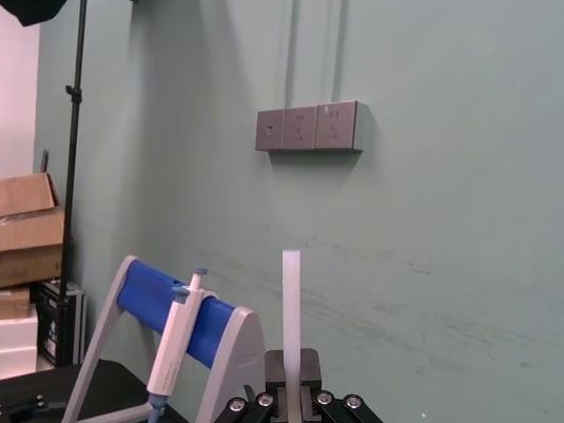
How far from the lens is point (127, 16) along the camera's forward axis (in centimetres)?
151.0

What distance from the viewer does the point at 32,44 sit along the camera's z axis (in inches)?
92.33

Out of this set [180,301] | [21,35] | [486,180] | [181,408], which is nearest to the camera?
[180,301]

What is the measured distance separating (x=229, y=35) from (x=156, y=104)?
38.5 cm

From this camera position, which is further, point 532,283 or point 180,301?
point 532,283

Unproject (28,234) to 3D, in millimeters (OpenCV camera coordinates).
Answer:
(-1027, 94, 1634)

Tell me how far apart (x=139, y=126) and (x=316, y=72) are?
0.777m

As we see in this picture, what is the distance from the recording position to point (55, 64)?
2.163 metres

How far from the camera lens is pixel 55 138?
6.970ft

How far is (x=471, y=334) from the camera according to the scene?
0.630 m

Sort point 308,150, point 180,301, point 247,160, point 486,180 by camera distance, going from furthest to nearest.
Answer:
point 247,160
point 308,150
point 486,180
point 180,301

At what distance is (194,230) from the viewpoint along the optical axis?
1146 millimetres

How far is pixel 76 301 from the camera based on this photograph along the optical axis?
1.574 m

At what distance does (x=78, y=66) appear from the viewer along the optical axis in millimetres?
1109

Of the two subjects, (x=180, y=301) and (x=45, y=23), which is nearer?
(x=180, y=301)

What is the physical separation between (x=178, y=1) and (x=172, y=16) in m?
0.048

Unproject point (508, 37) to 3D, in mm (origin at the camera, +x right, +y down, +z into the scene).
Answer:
(330, -254, 615)

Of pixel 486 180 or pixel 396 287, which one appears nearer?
pixel 486 180

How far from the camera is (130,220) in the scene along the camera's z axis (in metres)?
1.429

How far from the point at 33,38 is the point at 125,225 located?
1.652 meters

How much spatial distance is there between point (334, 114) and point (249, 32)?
1.304 ft

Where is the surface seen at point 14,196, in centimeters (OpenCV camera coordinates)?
(-108.9, -6.0, 163.4)

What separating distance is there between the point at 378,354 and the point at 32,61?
8.384 ft
